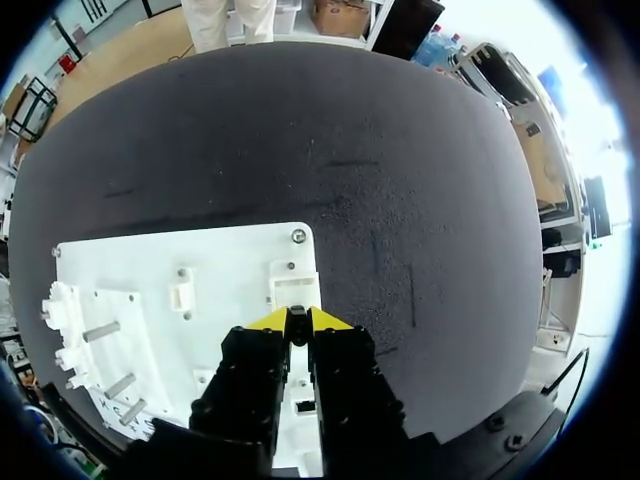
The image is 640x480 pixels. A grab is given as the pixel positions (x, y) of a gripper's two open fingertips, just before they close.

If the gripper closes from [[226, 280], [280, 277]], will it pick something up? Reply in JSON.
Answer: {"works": false, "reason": "misses"}

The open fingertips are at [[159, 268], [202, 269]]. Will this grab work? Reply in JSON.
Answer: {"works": false, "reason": "slips"}

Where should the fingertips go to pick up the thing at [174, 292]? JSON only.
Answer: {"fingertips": [[164, 295], [204, 296]]}

